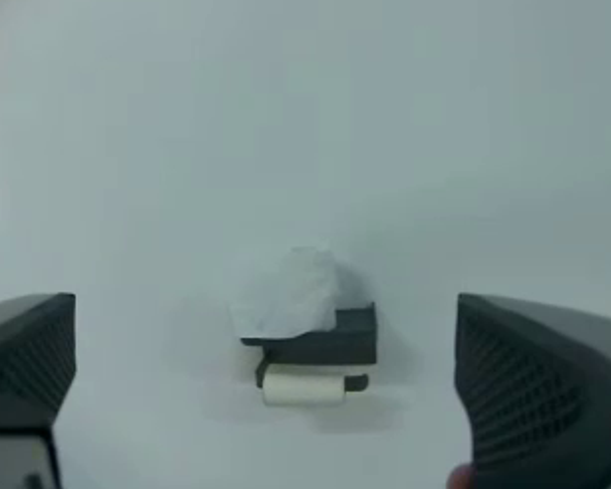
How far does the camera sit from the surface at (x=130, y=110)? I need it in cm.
Estimated at 46.0 cm.
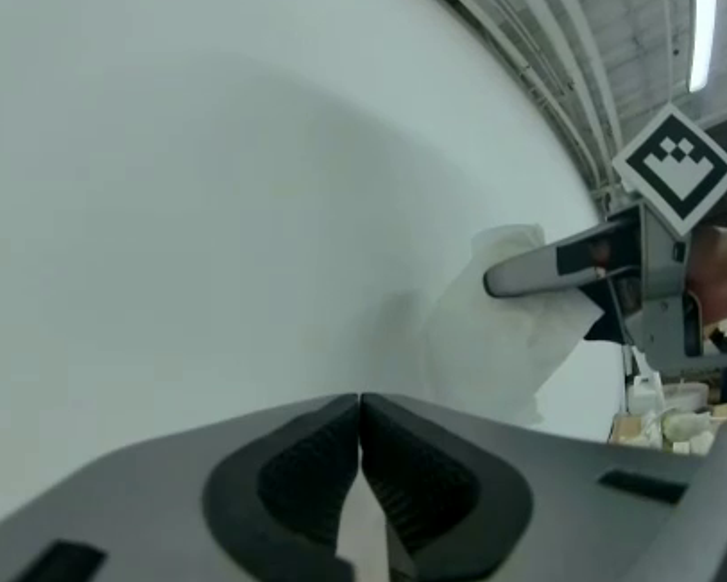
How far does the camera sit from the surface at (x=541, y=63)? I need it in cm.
Estimated at 106.7 cm.
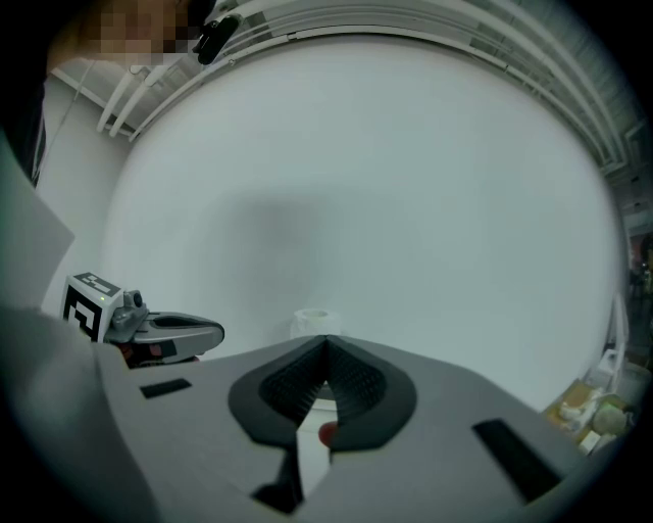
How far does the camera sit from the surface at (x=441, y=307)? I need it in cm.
Estimated at 23.7 cm.
